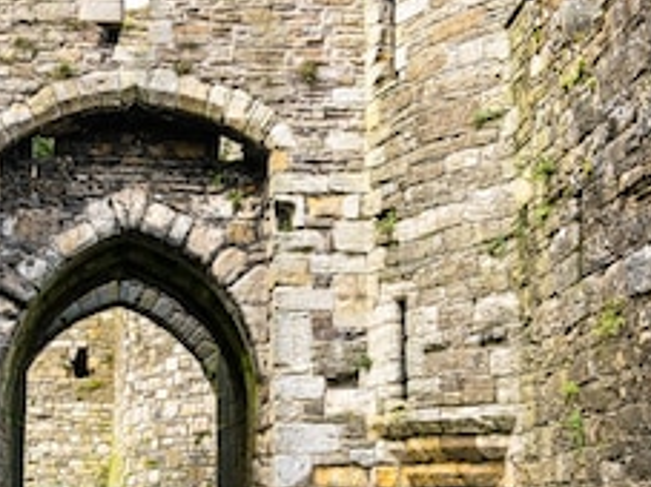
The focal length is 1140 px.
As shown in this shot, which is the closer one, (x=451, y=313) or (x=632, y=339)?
(x=632, y=339)

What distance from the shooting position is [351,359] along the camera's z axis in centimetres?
780

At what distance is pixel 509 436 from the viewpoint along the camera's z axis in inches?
269

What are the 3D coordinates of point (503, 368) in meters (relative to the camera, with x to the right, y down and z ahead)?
(1.03, 0.75, 6.90)

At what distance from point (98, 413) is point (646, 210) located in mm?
15704

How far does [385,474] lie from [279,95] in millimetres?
2711

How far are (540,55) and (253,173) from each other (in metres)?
2.45

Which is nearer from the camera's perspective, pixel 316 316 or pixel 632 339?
pixel 632 339

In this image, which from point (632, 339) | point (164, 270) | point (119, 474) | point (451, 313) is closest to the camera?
point (632, 339)

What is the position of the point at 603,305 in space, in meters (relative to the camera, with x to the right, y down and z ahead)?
(1.28, 0.30, 5.59)

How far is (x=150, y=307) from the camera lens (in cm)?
1084

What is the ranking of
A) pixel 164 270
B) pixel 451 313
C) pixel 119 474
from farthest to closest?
pixel 119 474
pixel 164 270
pixel 451 313

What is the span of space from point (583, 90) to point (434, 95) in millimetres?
1664

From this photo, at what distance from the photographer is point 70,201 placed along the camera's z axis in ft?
26.6

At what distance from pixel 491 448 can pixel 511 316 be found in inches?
31.1

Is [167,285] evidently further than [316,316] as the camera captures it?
Yes

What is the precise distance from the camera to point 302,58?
8235 millimetres

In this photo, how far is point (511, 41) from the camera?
7.26 metres

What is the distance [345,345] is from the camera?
7.82 metres

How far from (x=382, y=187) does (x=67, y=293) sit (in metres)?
3.10

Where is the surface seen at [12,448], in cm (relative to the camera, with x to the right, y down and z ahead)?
(-263, 172, 926)

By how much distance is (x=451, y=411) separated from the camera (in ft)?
23.1

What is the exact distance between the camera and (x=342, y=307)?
7.89 metres
